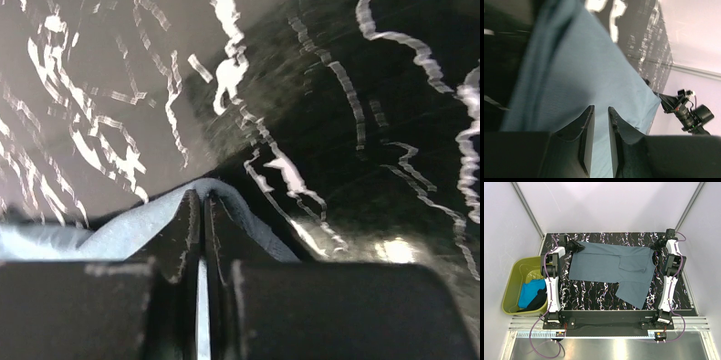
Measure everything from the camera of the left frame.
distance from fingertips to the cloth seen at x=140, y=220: 5cm
